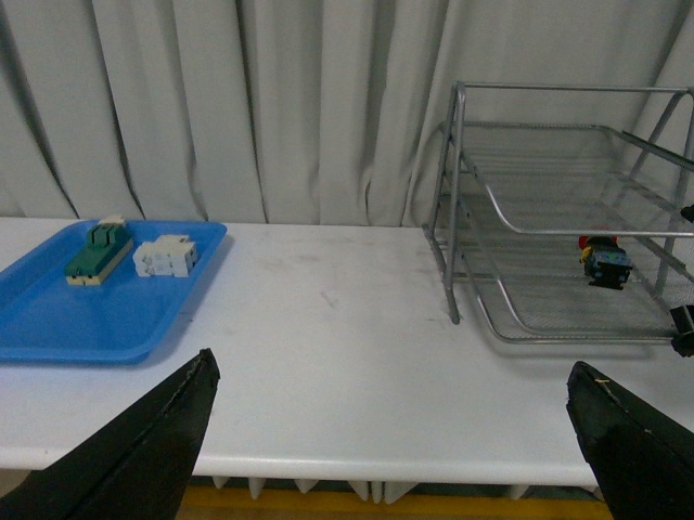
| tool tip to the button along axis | 11.9 inches. |
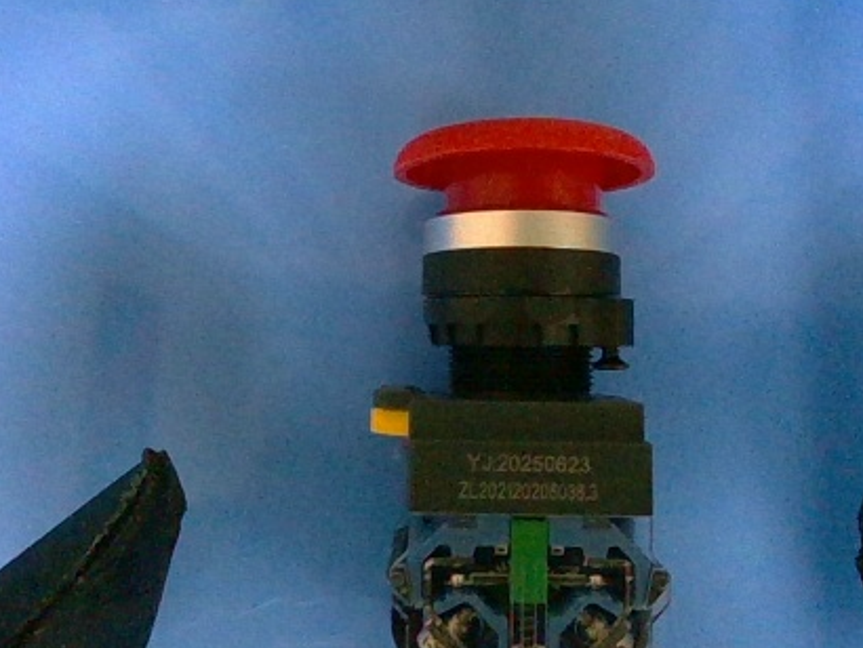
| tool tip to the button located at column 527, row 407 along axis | 0.3 inches. |
